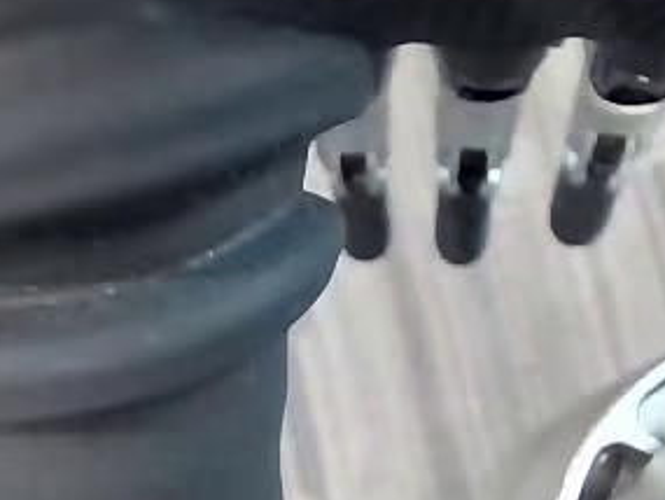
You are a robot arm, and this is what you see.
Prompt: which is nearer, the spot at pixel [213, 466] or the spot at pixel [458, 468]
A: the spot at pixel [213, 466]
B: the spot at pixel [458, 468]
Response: A

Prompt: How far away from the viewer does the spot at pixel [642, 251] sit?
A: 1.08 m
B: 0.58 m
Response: B

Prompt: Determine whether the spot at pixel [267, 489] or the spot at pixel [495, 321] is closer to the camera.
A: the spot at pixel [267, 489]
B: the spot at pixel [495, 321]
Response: A

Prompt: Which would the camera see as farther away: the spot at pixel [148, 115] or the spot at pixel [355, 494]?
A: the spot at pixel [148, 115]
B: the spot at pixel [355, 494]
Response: B

